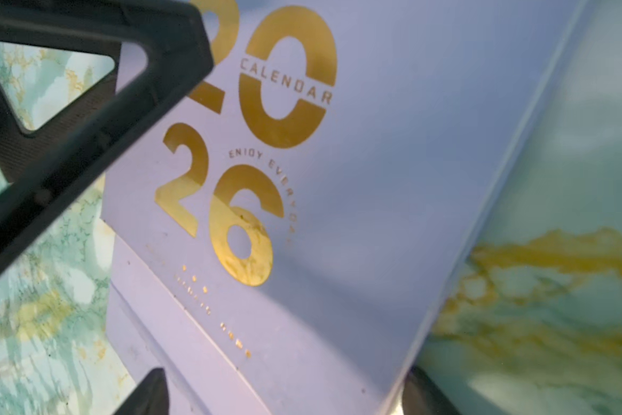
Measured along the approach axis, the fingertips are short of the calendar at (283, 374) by two centimetres.
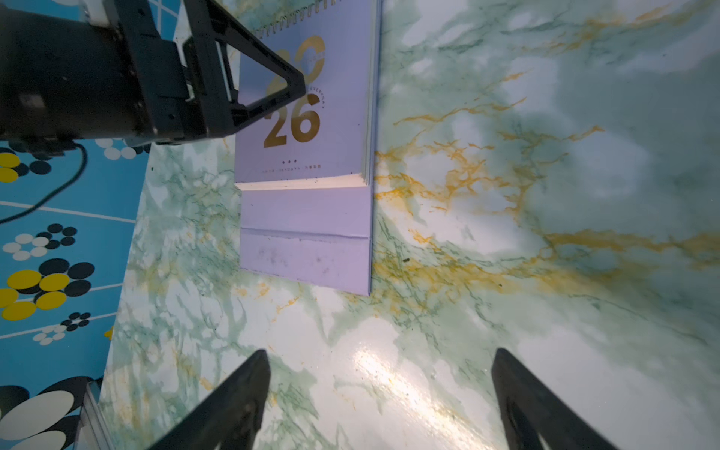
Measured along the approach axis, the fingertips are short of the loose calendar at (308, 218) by thirteen centimetres.
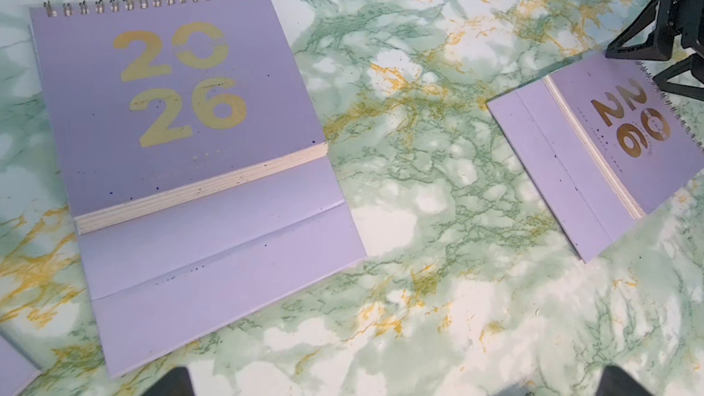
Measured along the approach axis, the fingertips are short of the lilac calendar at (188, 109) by nineteen centimetres.
